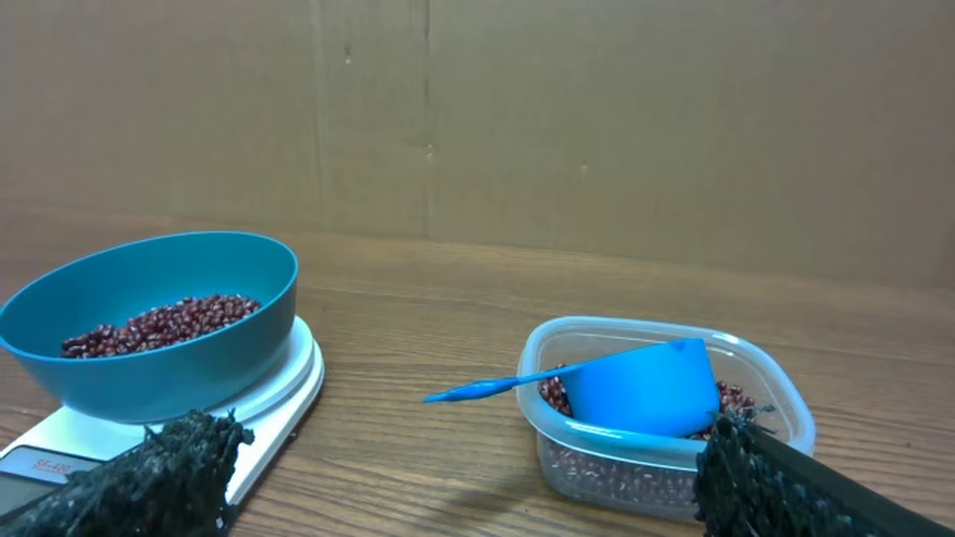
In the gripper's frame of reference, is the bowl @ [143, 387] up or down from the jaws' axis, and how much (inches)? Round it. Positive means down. 4
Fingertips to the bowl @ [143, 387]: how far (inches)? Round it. 10
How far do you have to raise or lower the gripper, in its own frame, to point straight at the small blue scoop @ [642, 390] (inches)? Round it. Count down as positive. 4
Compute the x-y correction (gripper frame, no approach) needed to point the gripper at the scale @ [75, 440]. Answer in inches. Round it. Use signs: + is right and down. [-10, 6]
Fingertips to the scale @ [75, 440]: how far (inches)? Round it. 13
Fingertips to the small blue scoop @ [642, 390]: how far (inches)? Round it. 7
